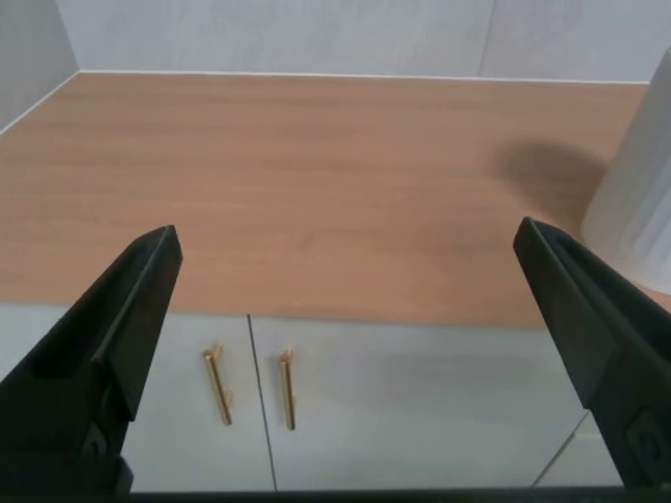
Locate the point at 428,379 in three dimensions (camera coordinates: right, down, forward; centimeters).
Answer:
(10.2, 14.2, 50.9)

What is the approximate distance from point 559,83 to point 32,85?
0.93 meters

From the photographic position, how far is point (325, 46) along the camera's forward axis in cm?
83.3

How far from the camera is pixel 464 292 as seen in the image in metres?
0.44

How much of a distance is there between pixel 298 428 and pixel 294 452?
0.09 m

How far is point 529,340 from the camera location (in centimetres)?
44.5

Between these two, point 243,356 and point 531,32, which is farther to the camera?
point 531,32

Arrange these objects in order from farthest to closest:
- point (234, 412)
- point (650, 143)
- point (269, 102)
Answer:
point (269, 102) → point (234, 412) → point (650, 143)

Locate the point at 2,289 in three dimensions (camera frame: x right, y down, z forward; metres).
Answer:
(-0.323, 0.037, 0.423)

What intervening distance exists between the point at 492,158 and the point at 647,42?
45.3cm

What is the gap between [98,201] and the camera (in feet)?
1.74

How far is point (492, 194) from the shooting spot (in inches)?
22.35

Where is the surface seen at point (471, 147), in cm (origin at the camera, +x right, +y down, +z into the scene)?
(19.2, -14.8, 65.9)

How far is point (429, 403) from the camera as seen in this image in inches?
21.78

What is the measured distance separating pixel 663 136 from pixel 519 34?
510mm

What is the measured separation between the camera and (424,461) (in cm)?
69.7

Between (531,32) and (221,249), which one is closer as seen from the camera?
(221,249)

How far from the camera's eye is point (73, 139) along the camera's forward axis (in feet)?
2.13

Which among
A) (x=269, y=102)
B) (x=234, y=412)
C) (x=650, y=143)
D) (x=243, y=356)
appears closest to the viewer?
(x=650, y=143)

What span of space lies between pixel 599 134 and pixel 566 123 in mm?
50

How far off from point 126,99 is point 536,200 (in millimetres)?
660

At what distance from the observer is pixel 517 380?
20.01 inches
